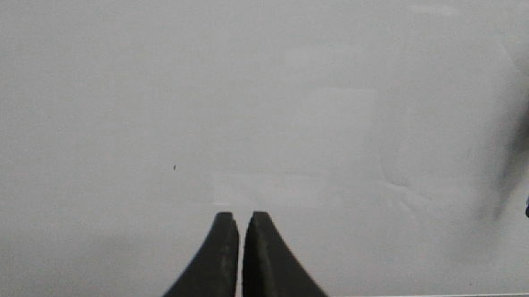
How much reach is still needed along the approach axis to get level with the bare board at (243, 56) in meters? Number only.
0.116
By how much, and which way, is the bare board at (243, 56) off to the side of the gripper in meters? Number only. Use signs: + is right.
0.002
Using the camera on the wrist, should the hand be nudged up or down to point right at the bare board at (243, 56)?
up
